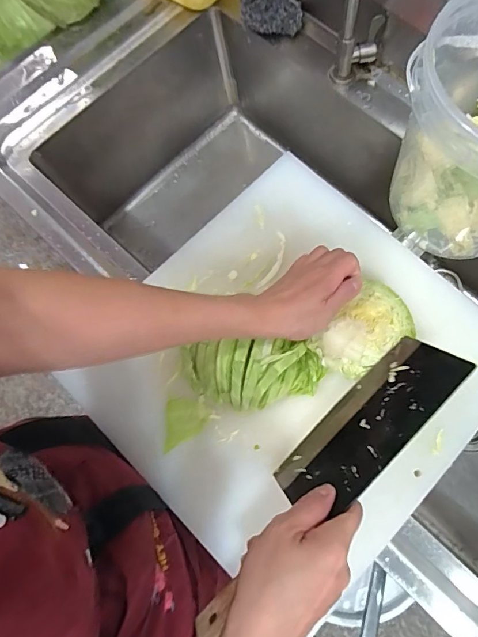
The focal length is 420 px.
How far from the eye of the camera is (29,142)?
70.4 centimetres

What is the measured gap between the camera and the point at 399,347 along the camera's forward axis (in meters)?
0.413

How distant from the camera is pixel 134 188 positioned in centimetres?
91.0

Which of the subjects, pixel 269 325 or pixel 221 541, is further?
pixel 221 541

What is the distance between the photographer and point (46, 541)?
0.787ft

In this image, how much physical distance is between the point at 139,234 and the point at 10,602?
2.579 feet

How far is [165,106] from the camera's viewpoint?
2.707 ft

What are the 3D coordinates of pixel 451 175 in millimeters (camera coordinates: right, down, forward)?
(293, -197, 543)

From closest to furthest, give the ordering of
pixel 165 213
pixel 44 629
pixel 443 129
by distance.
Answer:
pixel 44 629
pixel 443 129
pixel 165 213

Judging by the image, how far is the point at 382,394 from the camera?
37.9 cm

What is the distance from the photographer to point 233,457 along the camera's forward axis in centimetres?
50.6

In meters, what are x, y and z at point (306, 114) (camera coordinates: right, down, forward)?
(0.143, -0.418, 0.850)

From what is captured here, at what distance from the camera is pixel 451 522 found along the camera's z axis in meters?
0.686

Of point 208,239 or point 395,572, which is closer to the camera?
point 395,572

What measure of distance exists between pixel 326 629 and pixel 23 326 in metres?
1.278

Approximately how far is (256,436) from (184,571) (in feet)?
0.509

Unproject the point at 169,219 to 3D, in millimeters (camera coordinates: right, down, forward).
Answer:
(-142, -214, 937)

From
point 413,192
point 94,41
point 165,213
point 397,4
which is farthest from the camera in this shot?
point 165,213

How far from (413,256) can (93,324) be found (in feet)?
1.350

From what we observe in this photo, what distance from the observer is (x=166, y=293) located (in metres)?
0.386

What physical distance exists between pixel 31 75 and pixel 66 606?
30.40 inches

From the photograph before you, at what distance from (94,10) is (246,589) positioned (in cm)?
85.7

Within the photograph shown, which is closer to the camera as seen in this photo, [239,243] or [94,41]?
[239,243]
